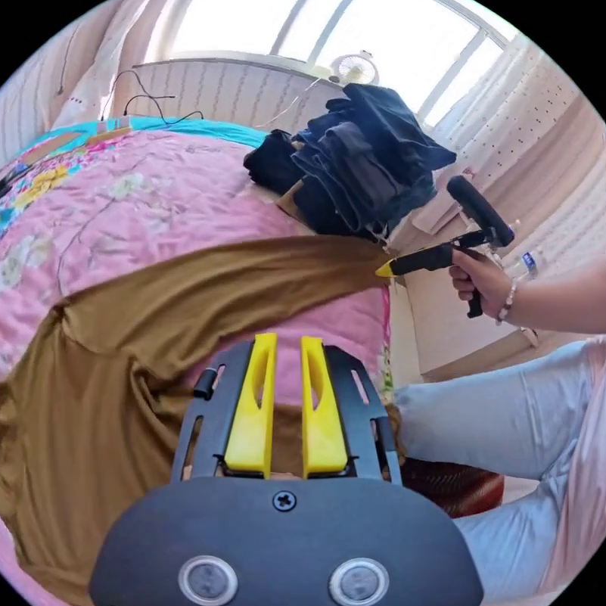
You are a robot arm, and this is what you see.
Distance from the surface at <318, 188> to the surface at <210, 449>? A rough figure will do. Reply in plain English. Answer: The surface at <210, 449> and the surface at <318, 188> sit about 0.45 m from each other.
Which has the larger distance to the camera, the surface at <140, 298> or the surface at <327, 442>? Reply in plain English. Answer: Measured from the camera, the farther of the surface at <140, 298> and the surface at <327, 442> is the surface at <140, 298>.
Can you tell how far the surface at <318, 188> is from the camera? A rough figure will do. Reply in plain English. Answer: The camera is separated from the surface at <318, 188> by 0.40 m.
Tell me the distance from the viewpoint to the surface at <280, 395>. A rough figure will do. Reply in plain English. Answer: The distance between the camera and the surface at <280, 395> comes out to 0.24 m.
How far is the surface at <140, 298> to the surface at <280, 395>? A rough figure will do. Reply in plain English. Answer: The actual distance between the surface at <140, 298> and the surface at <280, 395> is close to 0.22 m.
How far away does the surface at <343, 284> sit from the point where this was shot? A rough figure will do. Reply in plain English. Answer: The surface at <343, 284> has a depth from the camera of 0.39 m.
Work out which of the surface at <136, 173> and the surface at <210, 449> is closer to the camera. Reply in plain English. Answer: Weighing the surface at <136, 173> against the surface at <210, 449> for camera distance, the nearer is the surface at <210, 449>.
